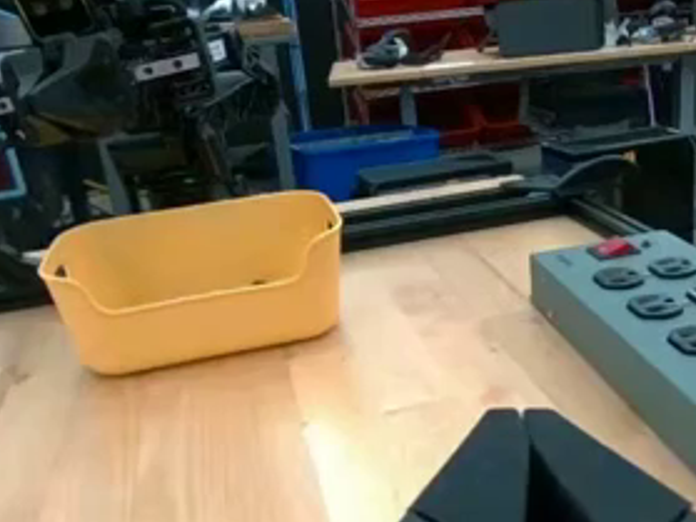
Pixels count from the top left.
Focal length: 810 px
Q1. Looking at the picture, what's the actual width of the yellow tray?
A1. around 18.0 cm

